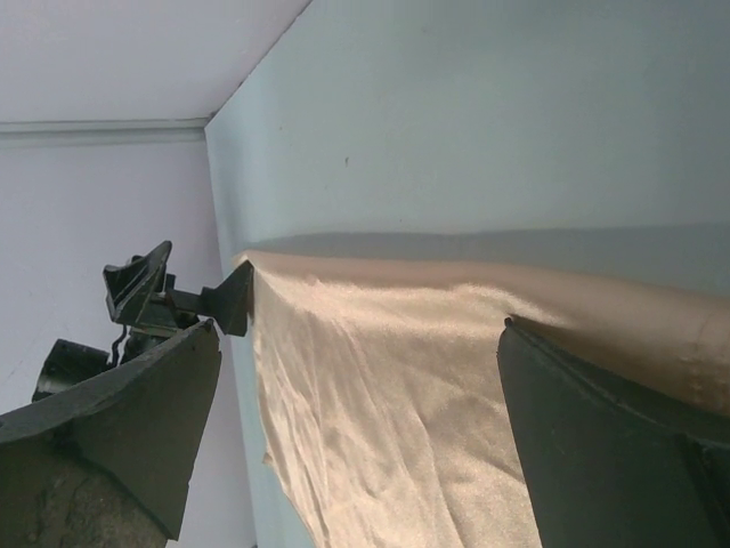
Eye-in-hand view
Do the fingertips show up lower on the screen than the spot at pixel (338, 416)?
No.
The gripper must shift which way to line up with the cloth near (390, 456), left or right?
It's right for the cloth near (390, 456).
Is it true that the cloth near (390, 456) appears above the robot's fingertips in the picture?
No.
